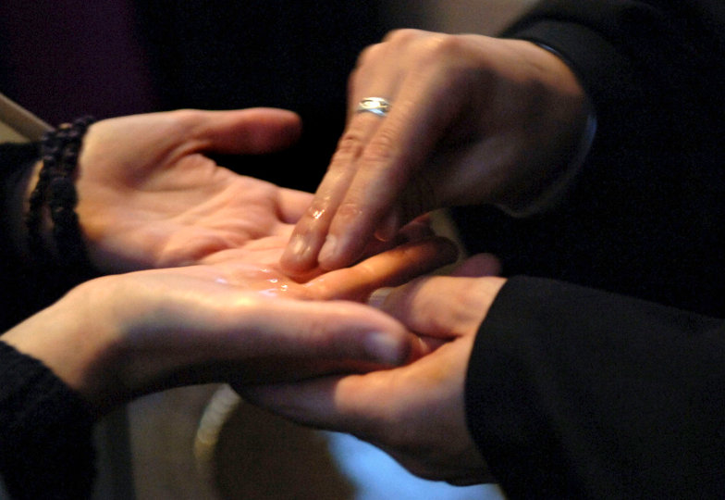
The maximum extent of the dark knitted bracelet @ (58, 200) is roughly 80 mm.
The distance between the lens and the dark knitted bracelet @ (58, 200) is 383 mm.
